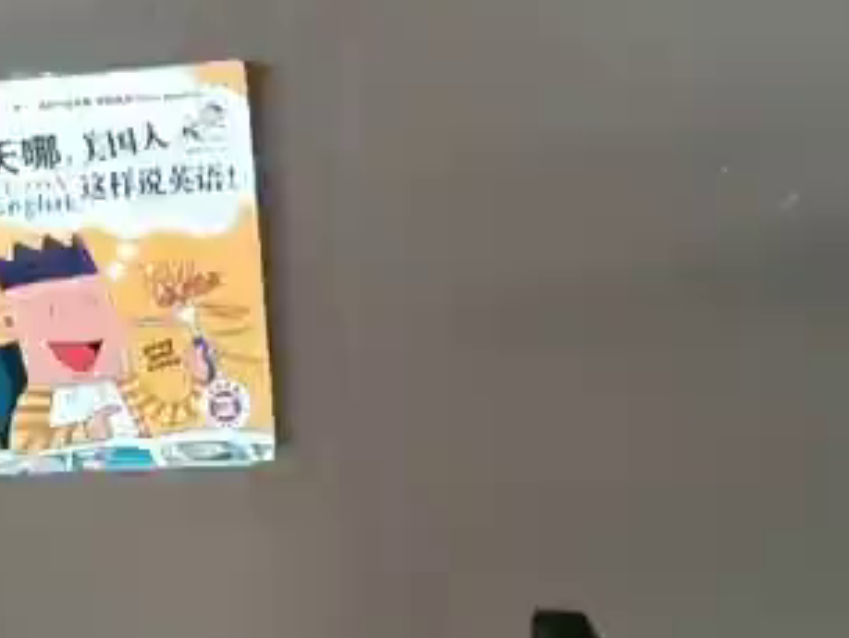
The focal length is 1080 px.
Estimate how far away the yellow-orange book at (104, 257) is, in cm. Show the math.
Physical size ≈ 23.5 cm
Edges: (91, 77), (121, 467)
Apparent size = √((121 − 91)² + (467 − 77)²) = 391 px
Distance from the camera = focal length × physical size ÷ apparent size = 1080 × 23.5 ÷ 391 = 64.9 cm
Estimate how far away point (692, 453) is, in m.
0.667
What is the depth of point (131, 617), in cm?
70.1
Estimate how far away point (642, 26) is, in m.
0.618
